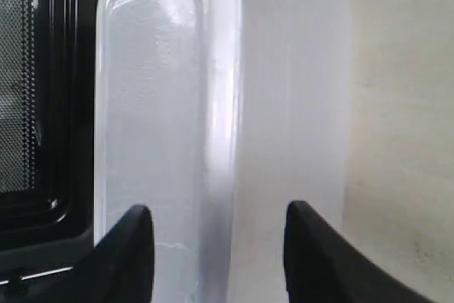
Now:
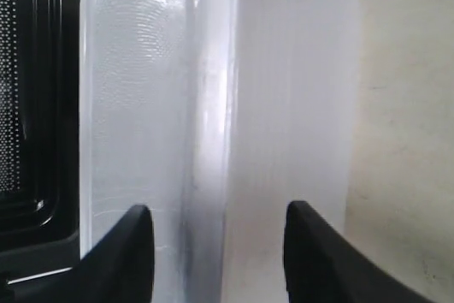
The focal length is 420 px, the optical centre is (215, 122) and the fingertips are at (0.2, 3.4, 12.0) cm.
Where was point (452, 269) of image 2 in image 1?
[442, 247]
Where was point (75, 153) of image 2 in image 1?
[90, 154]
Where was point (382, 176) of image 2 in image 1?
[376, 164]
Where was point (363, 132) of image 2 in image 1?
[357, 125]
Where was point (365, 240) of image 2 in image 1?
[363, 223]
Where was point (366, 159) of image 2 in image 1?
[361, 150]
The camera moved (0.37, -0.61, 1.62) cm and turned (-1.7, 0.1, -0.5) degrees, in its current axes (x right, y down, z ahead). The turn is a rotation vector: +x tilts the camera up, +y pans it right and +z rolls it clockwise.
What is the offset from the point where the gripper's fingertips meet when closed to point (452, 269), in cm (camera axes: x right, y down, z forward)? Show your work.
Match in image 1: (442, 247)
Lens distortion: small
Without the rotation = (442, 247) rotated by (1.7, -0.1, 0.5) degrees = (438, 235)
Disparity in y = 235 - 269 = -34 px
Pixels from centre = 235 - 122 = 113 px
Depth = (focal length * move down - pixels from centre * move ahead) / disparity = (420 * (-0.61) - 113 * 1.62) / (-34) = (-256.2 - 183.06) / (-34) = -439.26 / (-34) = 12.9 cm
Right of the camera = (x - centre x) * depth / focal length = (452 - 215) * 12.9 / 420 = 7.3 cm
Down from the camera = (y - centre y) * depth / focal length = (269 - 122) * 12.9 / 420 = 4.5 cm
From the fingertips = (right, down, depth) - fingertips = (7.3, 4.5, 12.9) - (0.2, 3.4, 12.0) = (7.1, 1.1, 0.9) cm
Between the fingers? no
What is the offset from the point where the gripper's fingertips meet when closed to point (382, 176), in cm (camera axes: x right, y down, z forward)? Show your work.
Match in image 1: (376, 164)
Lens distortion: small
Without the rotation = (376, 164) rotated by (1.7, -0.1, 0.5) degrees = (374, 153)
Disparity in y = 153 - 176 = -23 px
Pixels from centre = 153 - 122 = 31 px
Depth = (focal length * move down - pixels from centre * move ahead) / disparity = (420 * (-0.61) - 31 * 1.62) / (-23) = (-256.2 - 50.22) / (-23) = -306.42 / (-23) = 13.3 cm
Right of the camera = (x - centre x) * depth / focal length = (382 - 215) * 13.3 / 420 = 5.3 cm
Down from the camera = (y - centre y) * depth / focal length = (176 - 122) * 13.3 / 420 = 1.7 cm
From the fingertips = (right, down, depth) - fingertips = (5.3, 1.7, 13.3) - (0.2, 3.4, 12.0) = (5.1, -1.7, 1.3) cm
Between the fingers? no
